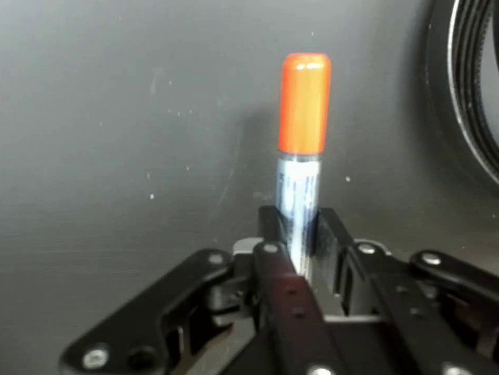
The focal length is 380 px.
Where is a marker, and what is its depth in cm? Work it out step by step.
Location: (305, 77)
Opposite edges: (277, 164), (320, 167)
Apparent size = √((320 − 277)² + (167 − 164)²) = 43 px
Physical size ≈ 1.8 cm
Depth = focal length × physical size ÷ apparent size = 380 × 1.8 ÷ 43 = 15.9 cm
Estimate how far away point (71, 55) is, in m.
0.21
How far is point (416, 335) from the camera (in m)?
0.08
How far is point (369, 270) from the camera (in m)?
0.11
